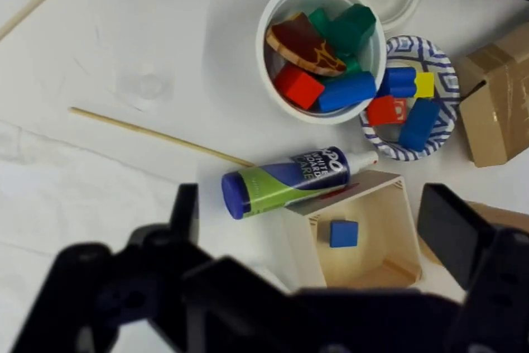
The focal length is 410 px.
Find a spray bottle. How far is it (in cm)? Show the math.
Position in the image: (287, 180)
Edges: (295, 156), (306, 198)
Size in pixels = sqrt((306 - 295)^2 + (198 - 156)^2) = 43 px
True size ≈ 4.7 cm
Depth = focal length * true size / size in pixels = 410 * 4.7 / 43 = 44.8 cm
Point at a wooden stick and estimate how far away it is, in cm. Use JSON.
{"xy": [162, 137], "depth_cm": 43.8}
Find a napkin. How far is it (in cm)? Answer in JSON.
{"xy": [55, 218], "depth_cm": 41.4}
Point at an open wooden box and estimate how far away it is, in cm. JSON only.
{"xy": [367, 230], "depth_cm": 51.3}
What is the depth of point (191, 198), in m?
0.142
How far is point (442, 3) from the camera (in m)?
0.540
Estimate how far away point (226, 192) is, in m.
0.439
